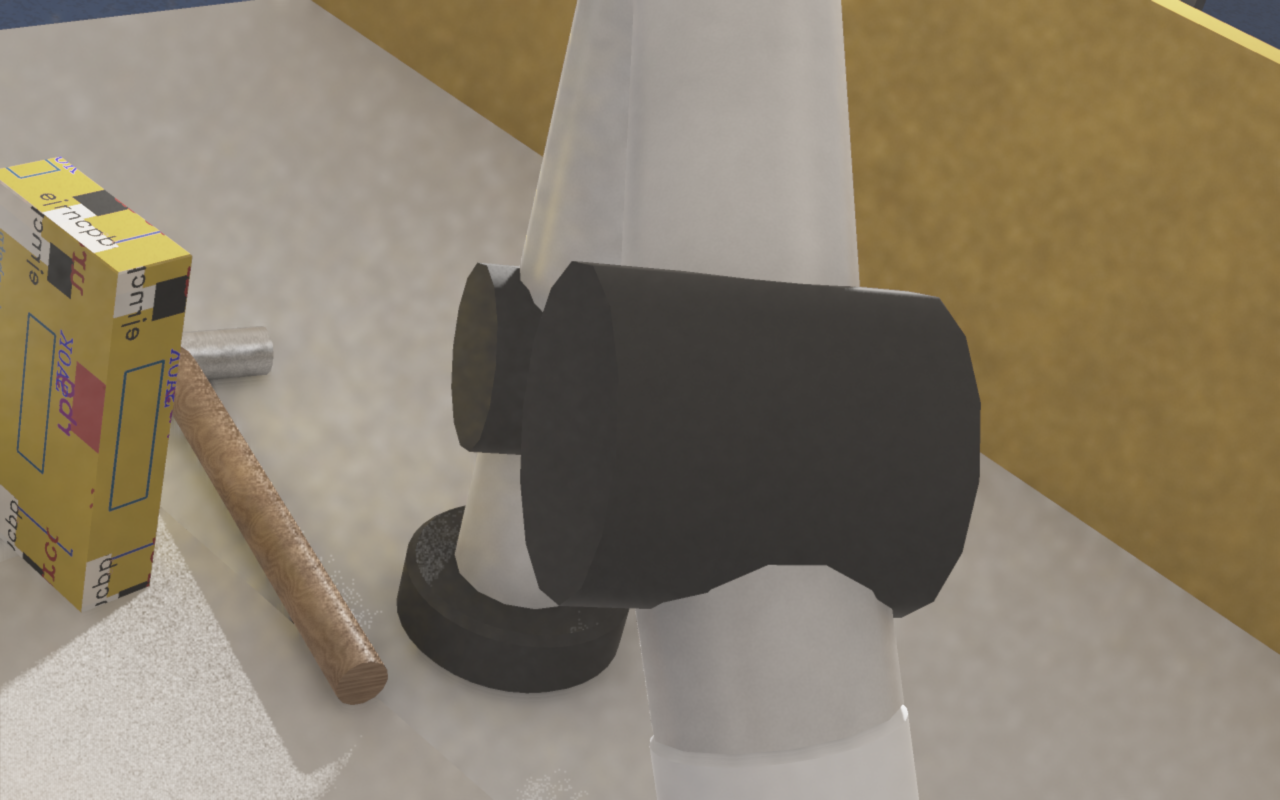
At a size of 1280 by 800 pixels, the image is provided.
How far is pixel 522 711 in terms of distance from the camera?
0.925 metres

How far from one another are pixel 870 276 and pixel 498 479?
414 mm

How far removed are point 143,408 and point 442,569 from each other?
16.0 centimetres

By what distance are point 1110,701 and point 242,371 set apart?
49.0 cm

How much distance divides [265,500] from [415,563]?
0.280 feet

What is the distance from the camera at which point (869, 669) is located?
0.487 meters

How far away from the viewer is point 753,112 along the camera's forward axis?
0.540m

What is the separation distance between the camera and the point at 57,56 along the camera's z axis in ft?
4.552

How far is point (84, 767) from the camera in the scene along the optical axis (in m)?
0.833

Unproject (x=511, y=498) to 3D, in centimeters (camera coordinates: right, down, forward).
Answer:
(-5.8, 4.4, 90.6)

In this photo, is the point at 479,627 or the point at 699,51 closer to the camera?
the point at 699,51

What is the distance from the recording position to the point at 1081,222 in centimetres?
113.3

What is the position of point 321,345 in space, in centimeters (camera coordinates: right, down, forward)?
(-18.1, -3.1, 115.1)

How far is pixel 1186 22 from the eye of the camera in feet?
3.478

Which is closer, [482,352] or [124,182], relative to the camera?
[482,352]

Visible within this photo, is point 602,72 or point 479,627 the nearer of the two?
point 602,72

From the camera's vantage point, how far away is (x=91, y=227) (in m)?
0.846
